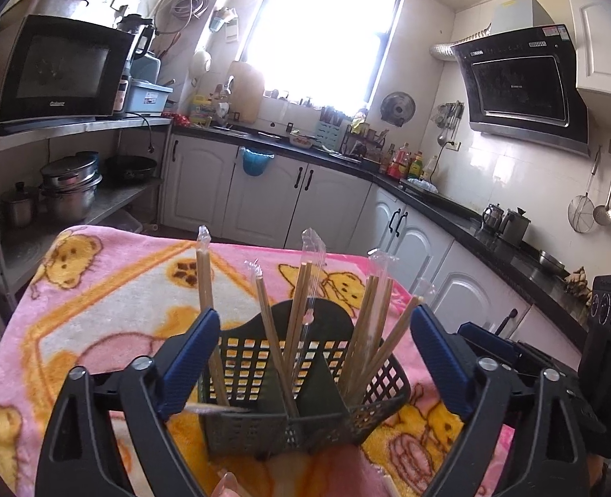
Prompt: Would you say the spot at pixel 258,113 or the pink bear blanket at 102,312 is farther from the camera?
Response: spot at pixel 258,113

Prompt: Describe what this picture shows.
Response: A gripper reaches toward a dark plastic basket of wrapped sticks on a blanket-covered surface in a kitchen with cabinets, a microwave and a range hood.

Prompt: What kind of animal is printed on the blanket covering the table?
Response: Cartoon bears

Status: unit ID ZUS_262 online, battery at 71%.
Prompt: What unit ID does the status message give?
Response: The unit ID is ZUS_262.

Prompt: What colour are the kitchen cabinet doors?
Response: White

